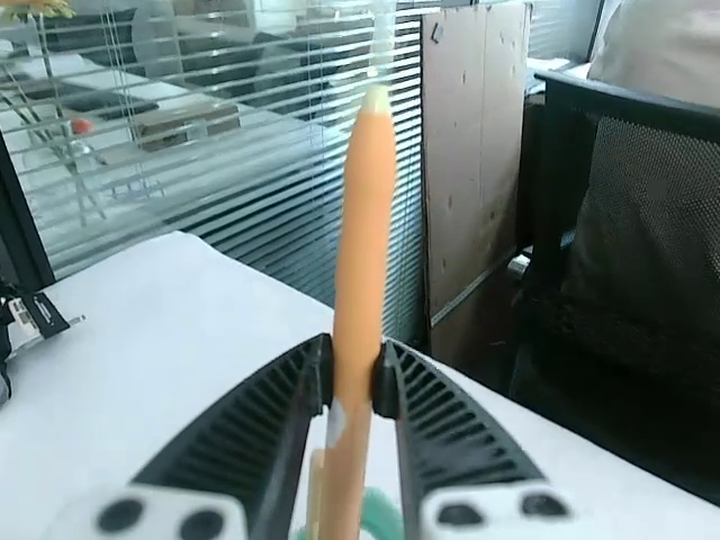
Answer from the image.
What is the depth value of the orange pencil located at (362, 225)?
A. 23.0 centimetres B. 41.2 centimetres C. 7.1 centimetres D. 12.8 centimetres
D
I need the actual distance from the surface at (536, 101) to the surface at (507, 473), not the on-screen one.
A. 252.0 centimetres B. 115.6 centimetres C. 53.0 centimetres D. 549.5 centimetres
B
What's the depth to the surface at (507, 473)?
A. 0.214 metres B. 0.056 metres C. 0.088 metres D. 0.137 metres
C
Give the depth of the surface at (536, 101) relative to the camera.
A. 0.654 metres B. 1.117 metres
B
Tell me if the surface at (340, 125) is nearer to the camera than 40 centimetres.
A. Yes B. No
B
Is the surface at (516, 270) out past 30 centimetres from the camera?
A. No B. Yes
B
